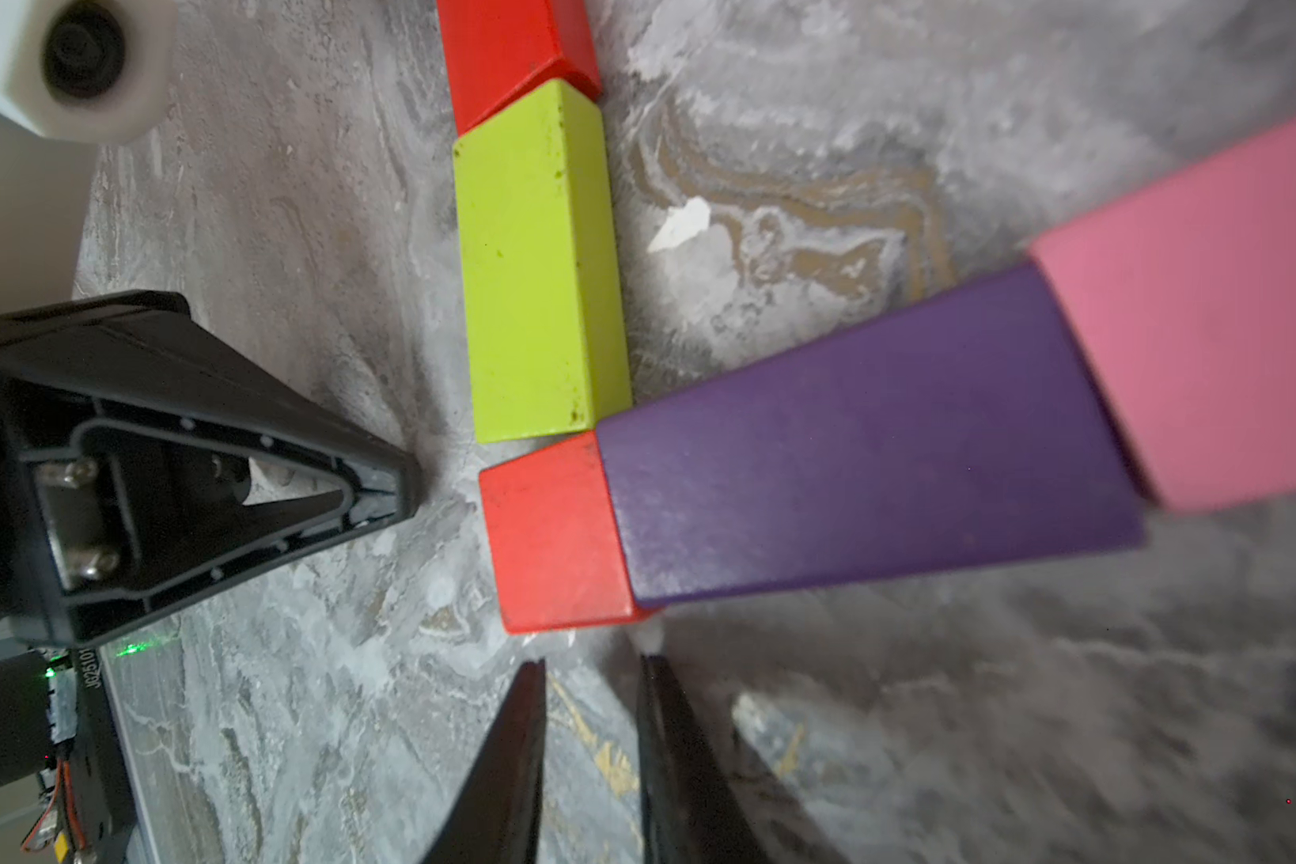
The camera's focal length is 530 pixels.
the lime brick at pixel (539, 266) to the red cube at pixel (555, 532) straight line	0.045 metres
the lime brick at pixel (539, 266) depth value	0.097 metres
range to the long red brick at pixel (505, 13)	0.103 metres
